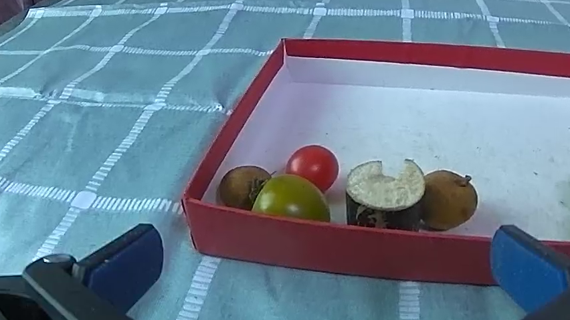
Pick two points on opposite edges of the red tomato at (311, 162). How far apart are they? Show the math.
Real size ≈ 2.5 cm
Endpoints: (292, 153), (337, 176)
Apparent size = √((337 - 292)² + (176 - 153)²) = 51 px
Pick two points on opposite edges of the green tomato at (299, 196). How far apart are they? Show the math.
Real size ≈ 2.9 cm
Endpoints: (259, 192), (325, 200)
Apparent size = √((325 - 259)² + (200 - 192)²) = 66 px
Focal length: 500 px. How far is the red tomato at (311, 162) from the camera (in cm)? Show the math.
Depth = focal length × real size / apparent size = 500 × 2.5 / 51 = 24.5 cm
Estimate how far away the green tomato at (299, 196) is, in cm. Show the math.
Depth = focal length × real size / apparent size = 500 × 2.9 / 66 = 22.0 cm
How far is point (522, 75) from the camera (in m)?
0.344
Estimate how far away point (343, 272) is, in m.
0.210
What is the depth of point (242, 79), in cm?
38.1
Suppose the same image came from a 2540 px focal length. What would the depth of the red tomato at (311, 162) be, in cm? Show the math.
Depth = focal length × real size / apparent size = 2540 × 2.5 / 51 = 124.5 cm
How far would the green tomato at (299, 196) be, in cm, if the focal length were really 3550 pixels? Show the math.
Depth = focal length × real size / apparent size = 3550 × 2.9 / 66 = 156.0 cm
